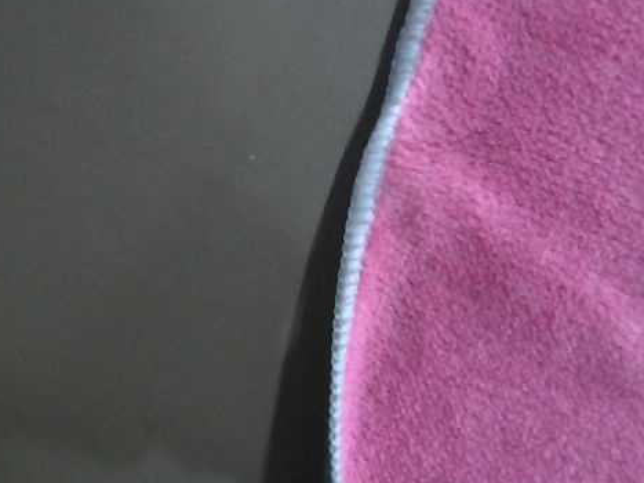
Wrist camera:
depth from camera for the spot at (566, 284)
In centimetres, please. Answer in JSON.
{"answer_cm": 17.4}
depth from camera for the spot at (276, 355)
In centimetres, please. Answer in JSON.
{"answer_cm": 16.8}
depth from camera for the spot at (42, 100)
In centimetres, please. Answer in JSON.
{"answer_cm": 15.4}
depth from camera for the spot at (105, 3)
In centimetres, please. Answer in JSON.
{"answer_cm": 15.4}
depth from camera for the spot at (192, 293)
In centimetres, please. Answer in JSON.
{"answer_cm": 16.4}
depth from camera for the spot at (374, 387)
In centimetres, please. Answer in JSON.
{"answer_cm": 17.3}
